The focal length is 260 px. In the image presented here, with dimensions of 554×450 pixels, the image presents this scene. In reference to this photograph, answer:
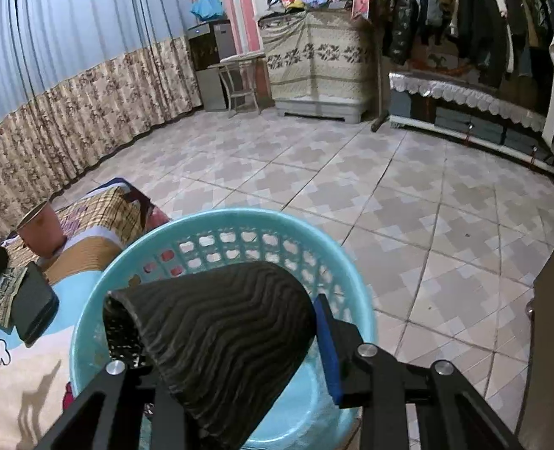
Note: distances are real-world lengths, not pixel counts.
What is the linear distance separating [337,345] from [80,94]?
109.08 inches

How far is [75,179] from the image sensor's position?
197.8 cm

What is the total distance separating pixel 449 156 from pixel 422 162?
9.74 inches

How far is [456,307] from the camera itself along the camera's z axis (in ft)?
2.055

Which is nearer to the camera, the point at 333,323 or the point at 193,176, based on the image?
the point at 333,323

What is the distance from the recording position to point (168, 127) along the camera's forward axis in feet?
8.311

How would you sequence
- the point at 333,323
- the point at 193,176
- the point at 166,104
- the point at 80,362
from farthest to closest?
the point at 166,104
the point at 193,176
the point at 80,362
the point at 333,323

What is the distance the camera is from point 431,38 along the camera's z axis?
4.178 ft

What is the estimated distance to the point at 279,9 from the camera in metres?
1.417

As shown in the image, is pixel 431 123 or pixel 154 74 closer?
pixel 431 123

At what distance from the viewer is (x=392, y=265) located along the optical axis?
79.2cm

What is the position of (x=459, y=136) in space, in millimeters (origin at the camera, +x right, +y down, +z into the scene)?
(1225, -610, 1374)

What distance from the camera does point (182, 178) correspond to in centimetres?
147.9

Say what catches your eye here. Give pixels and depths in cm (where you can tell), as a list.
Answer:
- light-blue plastic basket (87, 320): 18.1 cm
- black ribbed paper cup (227, 337): 7.1 cm
- black case (34, 307)
- pink paper cup (43, 231)

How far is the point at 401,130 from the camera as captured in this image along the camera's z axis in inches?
63.83

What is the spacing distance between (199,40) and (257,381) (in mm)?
3018

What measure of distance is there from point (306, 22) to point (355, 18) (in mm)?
371

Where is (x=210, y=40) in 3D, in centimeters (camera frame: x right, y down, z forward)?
(-68.8, -190.9, 213.1)
